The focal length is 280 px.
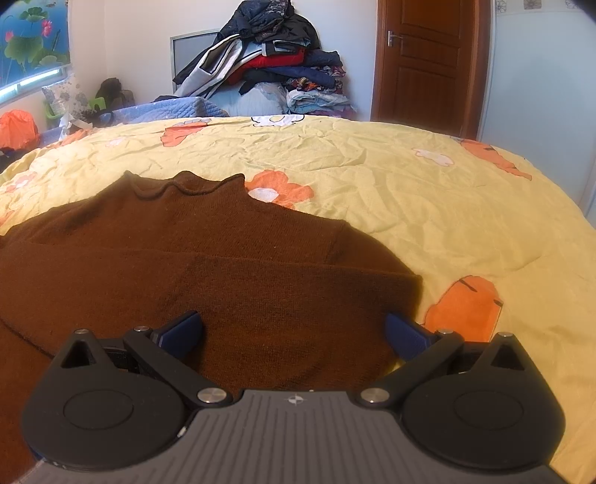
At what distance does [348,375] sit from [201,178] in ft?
0.811

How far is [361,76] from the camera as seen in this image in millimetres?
1894

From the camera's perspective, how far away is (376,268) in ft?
0.563

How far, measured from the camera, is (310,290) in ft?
0.514

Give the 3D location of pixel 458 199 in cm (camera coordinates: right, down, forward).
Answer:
(17.7, -5.4, 25.9)

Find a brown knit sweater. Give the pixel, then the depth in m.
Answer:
(179,253), 0.185 m

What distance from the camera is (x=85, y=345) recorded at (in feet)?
0.220

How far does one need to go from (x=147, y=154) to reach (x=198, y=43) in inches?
87.99

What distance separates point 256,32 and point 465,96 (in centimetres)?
178.3

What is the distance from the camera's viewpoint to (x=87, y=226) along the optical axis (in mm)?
219

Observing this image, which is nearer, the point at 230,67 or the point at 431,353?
the point at 431,353

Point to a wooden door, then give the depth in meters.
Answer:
[421, 60], 1.699 meters

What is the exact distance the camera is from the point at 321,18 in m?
1.611

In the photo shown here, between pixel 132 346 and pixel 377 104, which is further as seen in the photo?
pixel 377 104

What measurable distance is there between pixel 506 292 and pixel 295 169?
0.249 metres

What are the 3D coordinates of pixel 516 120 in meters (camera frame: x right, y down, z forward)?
(0.838, -0.488, 0.708)

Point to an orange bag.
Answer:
(17, 129)

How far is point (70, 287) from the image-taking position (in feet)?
0.517

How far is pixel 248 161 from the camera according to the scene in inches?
12.94

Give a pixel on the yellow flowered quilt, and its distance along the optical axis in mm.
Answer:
[410, 194], 264 mm
